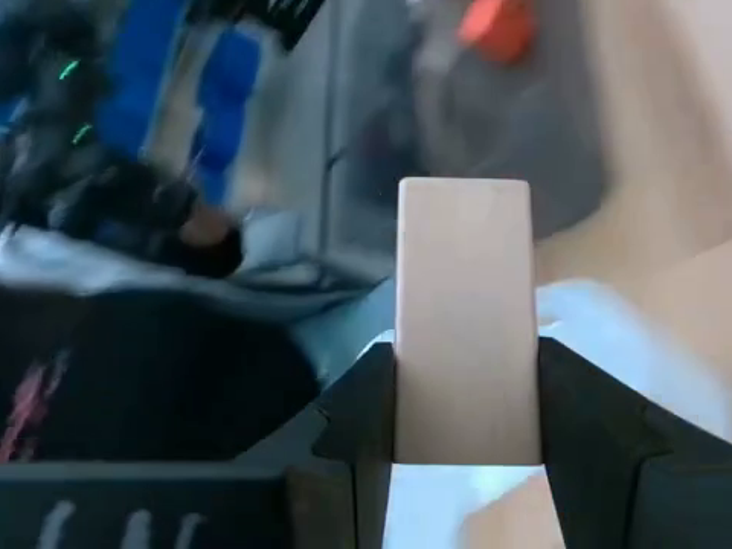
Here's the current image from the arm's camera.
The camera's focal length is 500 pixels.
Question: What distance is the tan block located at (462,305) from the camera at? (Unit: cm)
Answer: Approx. 10.0 cm

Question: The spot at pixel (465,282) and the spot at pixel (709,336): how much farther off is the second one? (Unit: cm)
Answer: Approx. 7.6 cm

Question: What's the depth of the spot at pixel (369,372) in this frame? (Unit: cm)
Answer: Approx. 8.7 cm

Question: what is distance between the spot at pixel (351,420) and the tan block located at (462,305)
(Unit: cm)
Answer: Approx. 4.0 cm

